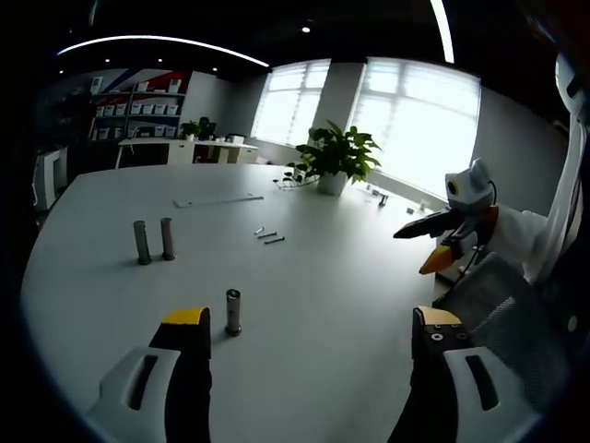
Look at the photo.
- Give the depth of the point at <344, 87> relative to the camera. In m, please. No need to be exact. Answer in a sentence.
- The estimated depth of the point at <344, 87> from the camera is 2.43 m.
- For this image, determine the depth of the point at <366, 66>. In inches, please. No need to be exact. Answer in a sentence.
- Looking through the camera, the point at <366, 66> is about 86 in away.
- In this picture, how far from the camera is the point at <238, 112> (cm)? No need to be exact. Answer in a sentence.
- The z-distance from the camera to the point at <238, 112> is 424 cm.
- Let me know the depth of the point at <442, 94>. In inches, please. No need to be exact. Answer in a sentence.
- Looking through the camera, the point at <442, 94> is about 65 in away.
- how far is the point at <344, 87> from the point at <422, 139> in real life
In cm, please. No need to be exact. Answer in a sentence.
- The point at <344, 87> lies at a distance from the point at <422, 139> of about 144 cm.
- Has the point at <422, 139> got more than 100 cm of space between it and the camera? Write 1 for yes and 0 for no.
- 1
